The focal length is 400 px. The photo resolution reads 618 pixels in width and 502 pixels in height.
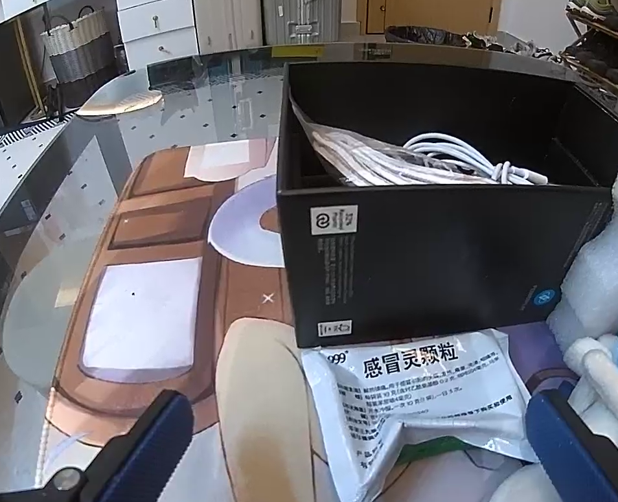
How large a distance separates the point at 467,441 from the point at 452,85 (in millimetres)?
175

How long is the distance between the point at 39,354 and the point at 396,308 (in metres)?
0.166

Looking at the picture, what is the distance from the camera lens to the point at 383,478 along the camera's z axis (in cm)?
10.4

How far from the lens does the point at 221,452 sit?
12.4 centimetres

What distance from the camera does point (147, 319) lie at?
0.550 ft

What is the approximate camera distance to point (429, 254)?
121 mm

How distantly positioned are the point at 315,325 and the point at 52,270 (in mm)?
163

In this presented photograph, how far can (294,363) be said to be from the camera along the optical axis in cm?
14.9

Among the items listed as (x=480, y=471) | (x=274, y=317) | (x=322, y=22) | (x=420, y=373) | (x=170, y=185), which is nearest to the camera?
(x=480, y=471)

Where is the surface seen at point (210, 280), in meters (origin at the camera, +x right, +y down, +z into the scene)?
(-0.046, 0.013, 0.182)

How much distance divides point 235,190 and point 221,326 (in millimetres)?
97

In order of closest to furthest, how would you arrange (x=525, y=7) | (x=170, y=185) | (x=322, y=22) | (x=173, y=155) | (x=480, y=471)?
(x=480, y=471) < (x=170, y=185) < (x=173, y=155) < (x=322, y=22) < (x=525, y=7)

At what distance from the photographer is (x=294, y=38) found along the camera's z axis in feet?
5.301

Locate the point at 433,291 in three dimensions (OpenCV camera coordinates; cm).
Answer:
(4.3, 1.4, 13.4)

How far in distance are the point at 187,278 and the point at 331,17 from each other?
174.7 cm

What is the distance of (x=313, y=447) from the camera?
124mm

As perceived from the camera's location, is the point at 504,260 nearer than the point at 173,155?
Yes

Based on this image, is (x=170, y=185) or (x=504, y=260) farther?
(x=170, y=185)

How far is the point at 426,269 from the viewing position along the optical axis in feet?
0.412

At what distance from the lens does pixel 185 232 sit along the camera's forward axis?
0.683ft

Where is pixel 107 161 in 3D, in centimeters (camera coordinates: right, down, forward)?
(-16.1, -7.2, 28.2)

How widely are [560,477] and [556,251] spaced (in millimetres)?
82

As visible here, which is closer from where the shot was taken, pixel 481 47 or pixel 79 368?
pixel 79 368
